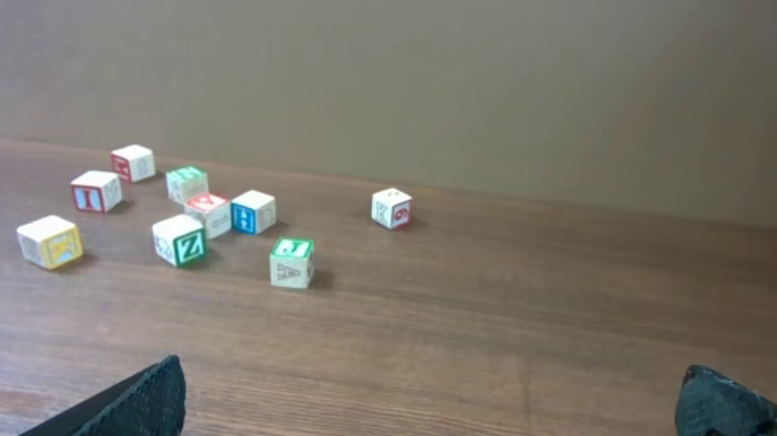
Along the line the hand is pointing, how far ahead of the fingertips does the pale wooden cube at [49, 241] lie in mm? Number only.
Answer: 281
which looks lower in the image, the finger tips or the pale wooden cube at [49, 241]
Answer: the finger tips
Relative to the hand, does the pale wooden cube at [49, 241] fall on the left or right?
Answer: left
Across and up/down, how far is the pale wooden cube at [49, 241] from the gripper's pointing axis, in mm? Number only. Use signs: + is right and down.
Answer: (-307, 125)
